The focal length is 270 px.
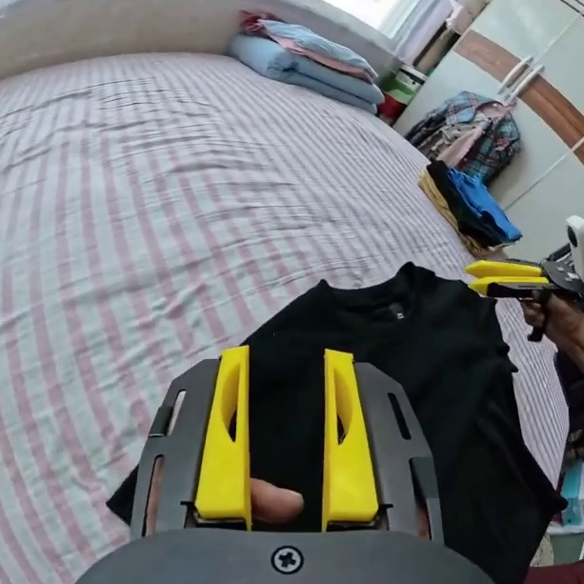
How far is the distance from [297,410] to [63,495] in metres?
0.260

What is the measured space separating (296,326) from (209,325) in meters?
0.107

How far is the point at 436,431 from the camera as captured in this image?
1.069 feet

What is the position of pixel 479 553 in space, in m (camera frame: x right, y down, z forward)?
(0.332, 0.405, 0.234)

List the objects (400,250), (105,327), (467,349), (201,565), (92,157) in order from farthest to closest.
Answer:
(400,250) → (467,349) → (92,157) → (105,327) → (201,565)

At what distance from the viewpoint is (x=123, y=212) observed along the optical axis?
33.4 centimetres

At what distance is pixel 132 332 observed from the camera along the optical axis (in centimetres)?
25.9

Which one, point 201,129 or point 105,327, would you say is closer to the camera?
point 105,327

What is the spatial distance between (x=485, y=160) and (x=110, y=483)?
6.684 ft

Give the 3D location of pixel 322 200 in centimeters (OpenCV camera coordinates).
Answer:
(6.0, -18.2, 52.7)

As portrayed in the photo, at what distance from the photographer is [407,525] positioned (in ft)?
0.154

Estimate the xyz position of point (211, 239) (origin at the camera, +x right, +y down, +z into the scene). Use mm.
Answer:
(-111, -76, 366)

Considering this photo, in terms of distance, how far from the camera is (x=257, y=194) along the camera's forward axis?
0.458m

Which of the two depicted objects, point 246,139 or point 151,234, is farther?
point 246,139

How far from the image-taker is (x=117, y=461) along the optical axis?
0.182m

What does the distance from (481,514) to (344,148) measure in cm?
93.2

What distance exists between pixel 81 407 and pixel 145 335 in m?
0.102

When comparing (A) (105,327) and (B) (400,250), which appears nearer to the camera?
(A) (105,327)

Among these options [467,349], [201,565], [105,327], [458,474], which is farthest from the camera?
[467,349]

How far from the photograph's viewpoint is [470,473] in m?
0.311

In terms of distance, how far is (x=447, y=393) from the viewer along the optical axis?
0.375 m

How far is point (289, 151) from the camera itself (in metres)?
0.600

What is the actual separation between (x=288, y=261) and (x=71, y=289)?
288mm
